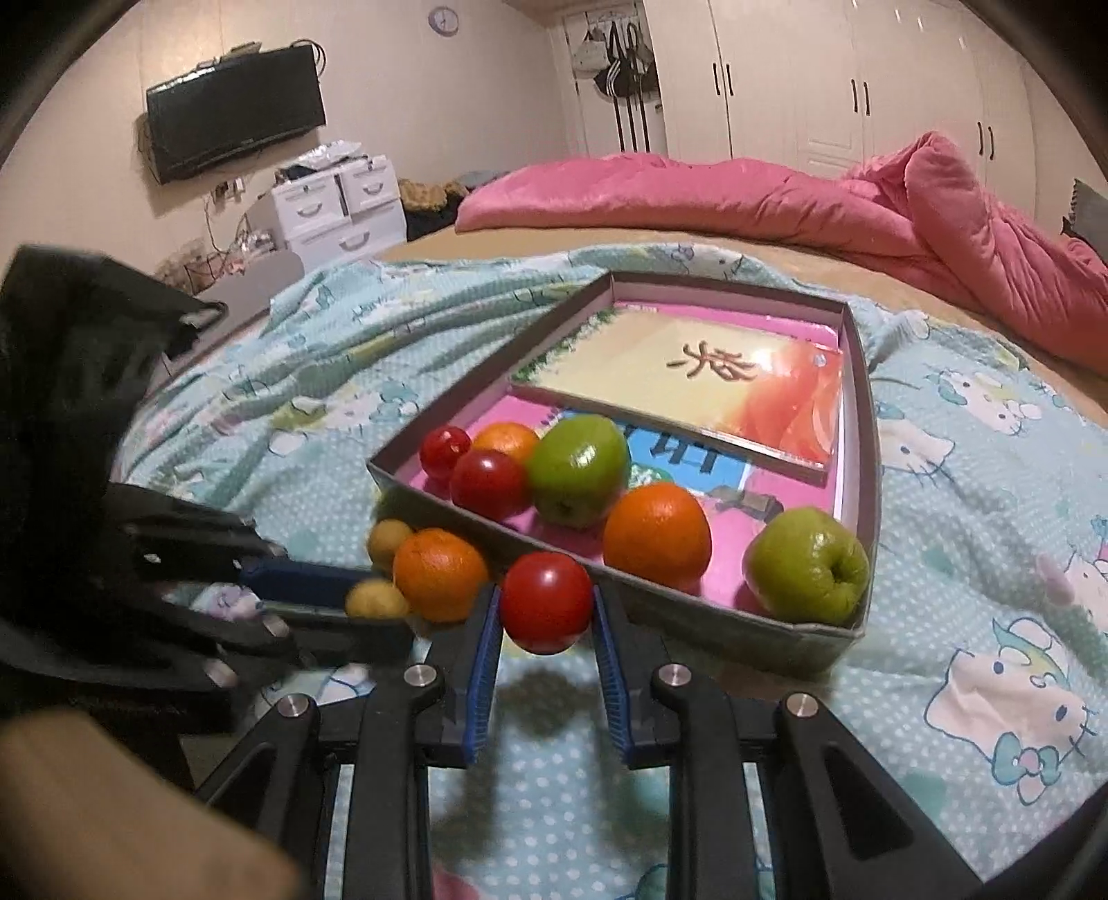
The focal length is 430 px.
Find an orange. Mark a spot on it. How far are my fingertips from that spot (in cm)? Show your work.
Where the fingertips would meet: at (553, 602), depth ≈ 12.9 cm
Orange: at (656, 535), depth ≈ 13.5 cm
Ahead = object depth − fingertip depth = 13.5 − 12.9 = 0.6 cm
Right of the fingertips ≈ 3.4 cm
Down from the fingertips ≈ -2.0 cm
Distance = √(ahead² + right² + down²) = √(0.6² + 3.4² + (-2.0)²) = 4.0 cm
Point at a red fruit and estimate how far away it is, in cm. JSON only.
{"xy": [548, 603], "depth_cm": 10.5}
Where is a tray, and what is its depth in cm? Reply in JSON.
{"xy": [693, 610], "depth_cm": 12.1}
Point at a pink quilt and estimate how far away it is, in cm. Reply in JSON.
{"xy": [762, 201], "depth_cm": 50.6}
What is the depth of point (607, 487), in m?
0.165
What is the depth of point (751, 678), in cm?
12.7
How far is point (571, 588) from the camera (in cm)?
10.8
